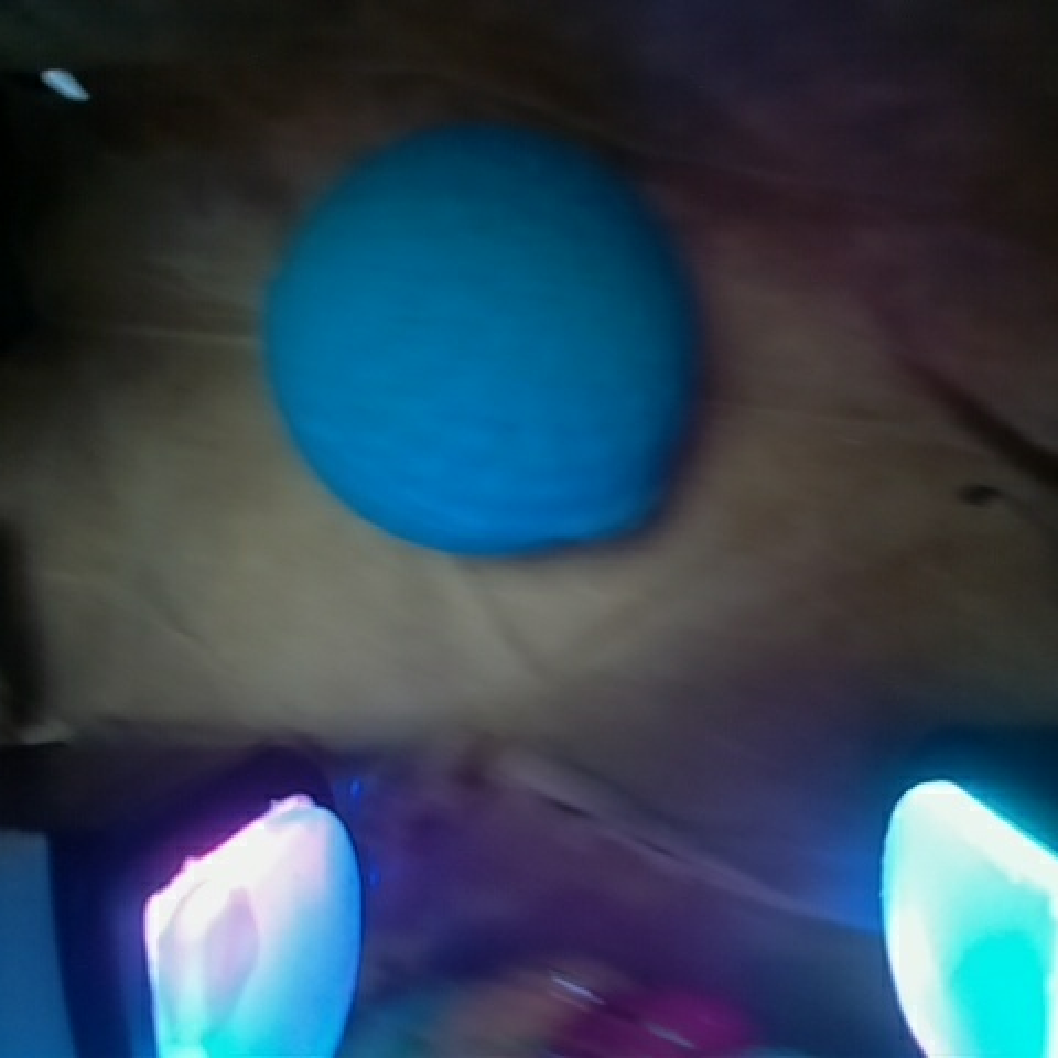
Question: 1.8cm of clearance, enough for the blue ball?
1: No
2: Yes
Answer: 1

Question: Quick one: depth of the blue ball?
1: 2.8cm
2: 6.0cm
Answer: 2

